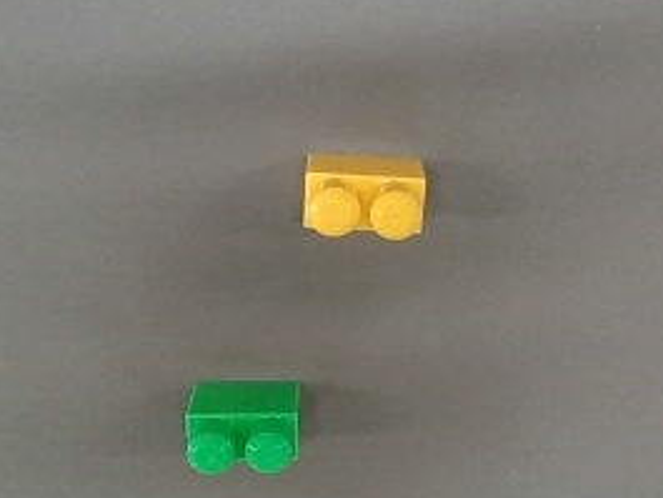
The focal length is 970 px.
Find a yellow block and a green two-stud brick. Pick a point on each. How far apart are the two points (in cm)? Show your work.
Yellow block: pixel (349, 191), depth ~ 49.2 cm
Green two-stud brick: pixel (238, 419), depth ~ 54.6 cm
Offset in the image plane ~ 14.2 cm
Depth offset = 54.6 - 49.2 = 5.4 cm
Total distance = sqrt(offset in the image plane**2 + depth offset**2) = sqrt(14.2**2 + 5.4**2) = 15.2 cm
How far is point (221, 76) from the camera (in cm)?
51.7
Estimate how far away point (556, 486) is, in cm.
61.7
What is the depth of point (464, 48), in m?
0.520
